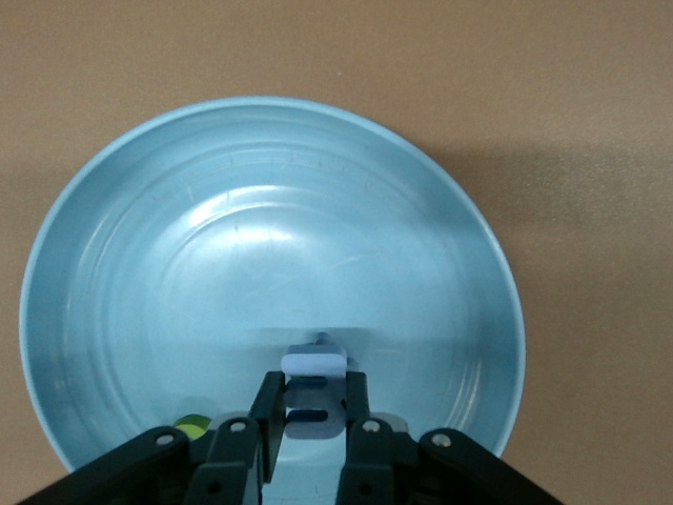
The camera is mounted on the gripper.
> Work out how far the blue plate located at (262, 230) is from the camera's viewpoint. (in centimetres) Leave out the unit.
17.3
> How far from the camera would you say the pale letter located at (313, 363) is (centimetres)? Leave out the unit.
14.6
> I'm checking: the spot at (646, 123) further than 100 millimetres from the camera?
Yep.
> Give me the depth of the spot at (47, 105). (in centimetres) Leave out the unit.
17.4
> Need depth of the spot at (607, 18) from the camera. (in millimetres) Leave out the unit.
156
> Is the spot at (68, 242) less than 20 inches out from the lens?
Yep.
